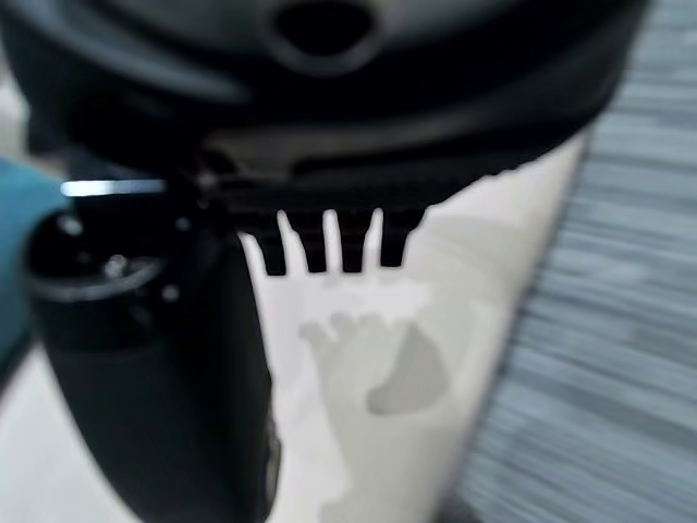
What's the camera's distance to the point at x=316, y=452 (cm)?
22.7 cm
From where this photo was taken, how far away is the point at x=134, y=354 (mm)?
64 mm
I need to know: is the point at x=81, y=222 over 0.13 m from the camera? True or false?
false
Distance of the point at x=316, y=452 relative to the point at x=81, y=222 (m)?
0.214 m
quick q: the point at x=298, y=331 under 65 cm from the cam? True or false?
true
